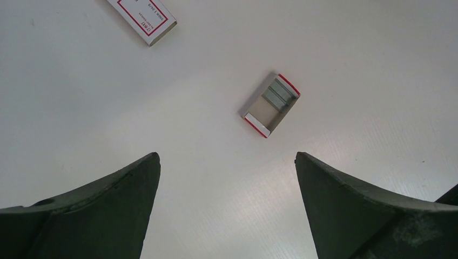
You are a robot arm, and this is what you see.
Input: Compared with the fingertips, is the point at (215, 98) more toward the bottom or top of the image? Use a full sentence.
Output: The point at (215, 98) is closer to the top edge than the fingertips.
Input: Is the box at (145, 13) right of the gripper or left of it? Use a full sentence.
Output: The side of the gripper that the box at (145, 13) is on is the left.
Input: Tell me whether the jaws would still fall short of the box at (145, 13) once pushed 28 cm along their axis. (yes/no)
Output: no
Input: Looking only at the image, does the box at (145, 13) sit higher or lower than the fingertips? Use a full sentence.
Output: The box at (145, 13) is higher in the image.
